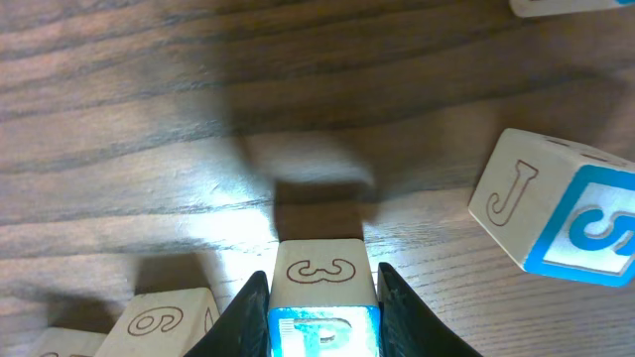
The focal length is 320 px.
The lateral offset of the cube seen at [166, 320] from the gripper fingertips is 0.048 m left.
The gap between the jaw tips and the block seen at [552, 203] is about 0.066 m.
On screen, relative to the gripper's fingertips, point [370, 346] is lower.
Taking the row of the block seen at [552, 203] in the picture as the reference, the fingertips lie below it.
